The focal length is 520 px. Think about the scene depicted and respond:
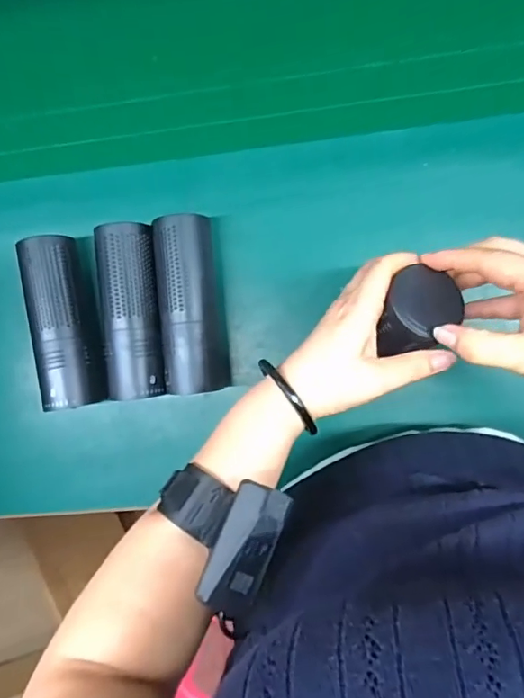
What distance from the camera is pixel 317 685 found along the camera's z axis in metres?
0.154

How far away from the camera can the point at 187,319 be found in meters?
0.472

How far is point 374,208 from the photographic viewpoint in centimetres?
52.6

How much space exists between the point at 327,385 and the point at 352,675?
198 millimetres

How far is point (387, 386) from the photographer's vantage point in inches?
13.24

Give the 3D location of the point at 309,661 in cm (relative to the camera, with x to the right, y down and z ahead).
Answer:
(1.5, 9.8, 16.2)

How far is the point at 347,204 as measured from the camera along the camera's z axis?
0.534 meters

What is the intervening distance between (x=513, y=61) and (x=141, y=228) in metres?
0.421

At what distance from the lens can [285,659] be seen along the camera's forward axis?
0.167 metres

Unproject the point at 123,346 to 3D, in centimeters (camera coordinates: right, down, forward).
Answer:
(-12.9, -0.2, 48.1)

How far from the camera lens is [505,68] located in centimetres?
54.2

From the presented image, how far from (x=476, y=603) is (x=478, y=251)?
0.721 ft

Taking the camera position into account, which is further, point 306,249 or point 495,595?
point 306,249

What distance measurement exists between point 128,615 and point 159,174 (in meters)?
0.403

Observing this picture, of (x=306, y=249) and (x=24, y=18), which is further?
(x=24, y=18)

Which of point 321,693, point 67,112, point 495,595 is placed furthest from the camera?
point 67,112

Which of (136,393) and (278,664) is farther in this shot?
(136,393)

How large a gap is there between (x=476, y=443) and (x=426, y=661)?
25.3cm

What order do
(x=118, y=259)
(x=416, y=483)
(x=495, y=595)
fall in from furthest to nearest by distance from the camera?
(x=118, y=259) → (x=416, y=483) → (x=495, y=595)

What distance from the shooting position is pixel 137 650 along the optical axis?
0.282 metres

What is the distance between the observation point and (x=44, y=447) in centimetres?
55.5

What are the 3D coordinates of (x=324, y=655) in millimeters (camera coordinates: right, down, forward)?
(20, 96, 161)

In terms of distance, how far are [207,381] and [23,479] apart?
25.9cm
